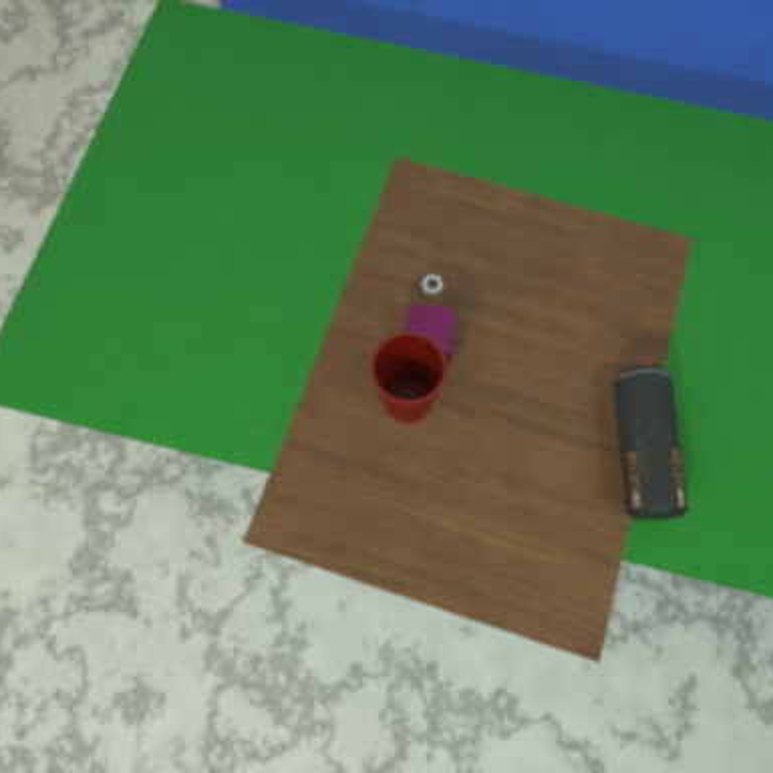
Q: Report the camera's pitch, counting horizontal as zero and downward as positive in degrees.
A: 70
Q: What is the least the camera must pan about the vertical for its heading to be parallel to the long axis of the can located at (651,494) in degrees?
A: 4
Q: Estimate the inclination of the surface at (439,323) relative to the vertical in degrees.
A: 90
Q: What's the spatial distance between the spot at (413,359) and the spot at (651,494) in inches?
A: 9.4
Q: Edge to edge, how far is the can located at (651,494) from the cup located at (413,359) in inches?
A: 6.5
